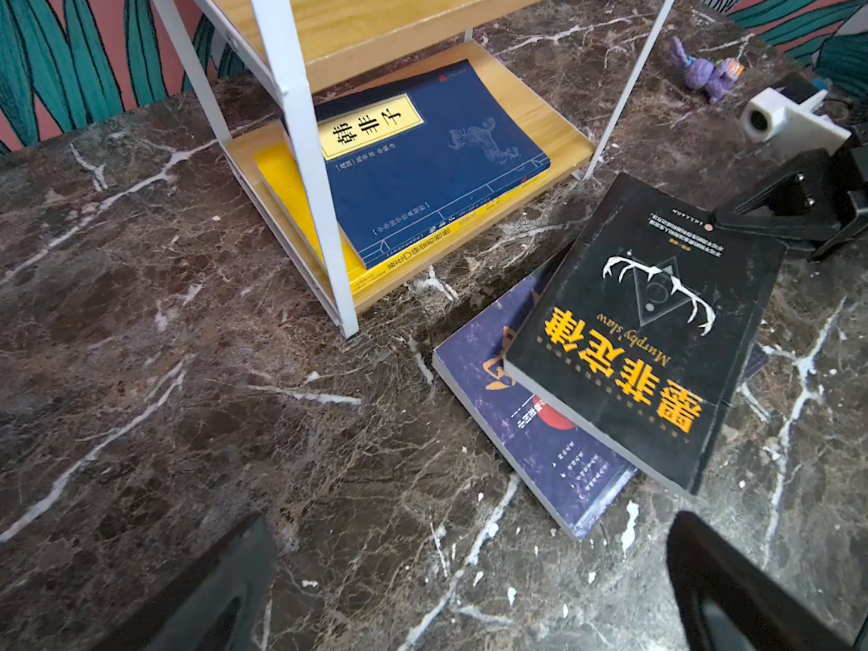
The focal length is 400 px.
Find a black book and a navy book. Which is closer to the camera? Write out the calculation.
Black book: at (638, 332), depth ~ 29.3 cm
Navy book: at (426, 149), depth ~ 33.5 cm
Depths: 29.3 < 33.5
Closer to the camera: black book
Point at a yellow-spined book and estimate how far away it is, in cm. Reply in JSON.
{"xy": [275, 159], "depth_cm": 32.7}
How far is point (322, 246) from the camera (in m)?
0.223
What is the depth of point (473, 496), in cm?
28.2
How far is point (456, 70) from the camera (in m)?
0.374
